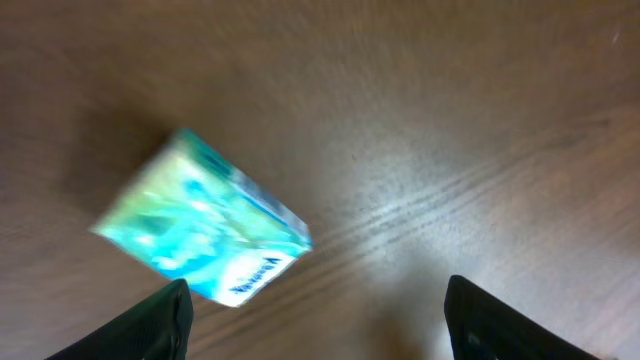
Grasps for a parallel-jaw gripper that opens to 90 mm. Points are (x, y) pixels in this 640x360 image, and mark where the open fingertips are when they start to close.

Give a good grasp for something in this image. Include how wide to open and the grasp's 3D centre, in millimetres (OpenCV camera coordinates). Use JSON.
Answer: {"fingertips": [[161, 278], [263, 161]], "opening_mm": 73, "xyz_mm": [-51, 18, 154]}

